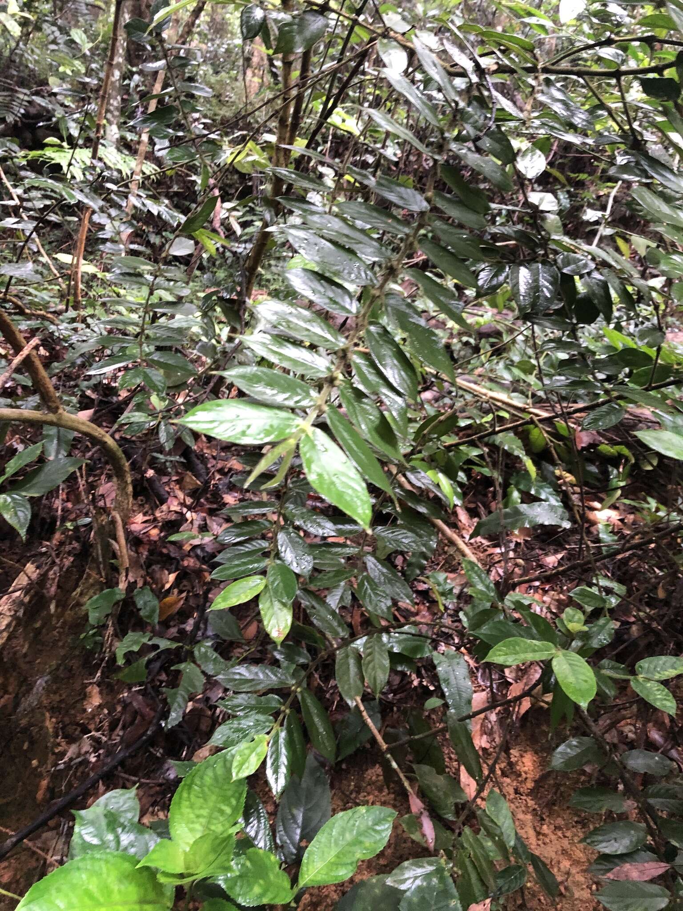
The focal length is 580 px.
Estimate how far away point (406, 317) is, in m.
0.526
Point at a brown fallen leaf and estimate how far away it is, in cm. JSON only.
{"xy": [638, 871], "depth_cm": 63.9}
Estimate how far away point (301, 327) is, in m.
0.484
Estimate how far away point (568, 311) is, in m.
0.717
